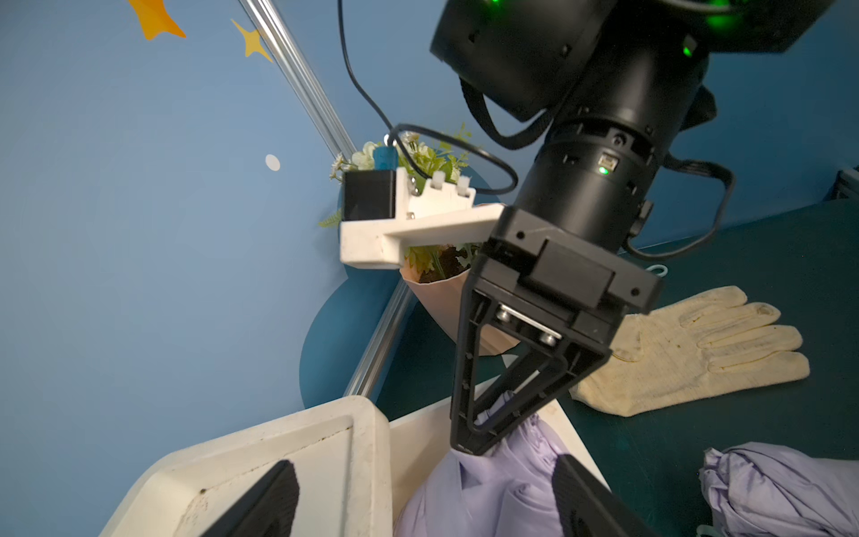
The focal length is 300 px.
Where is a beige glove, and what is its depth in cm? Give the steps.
Position in the image: (705, 347)
Endpoints: (673, 304), (694, 400)
Apparent size = sqrt((694 - 673)^2 + (400 - 304)^2) = 98 px
Actual size: about 13.0 cm
Depth = focal length * actual size / apparent size = 300 * 13.0 / 98 = 39.8 cm
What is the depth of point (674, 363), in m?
0.37
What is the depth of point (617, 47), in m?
0.12
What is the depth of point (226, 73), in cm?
43.4
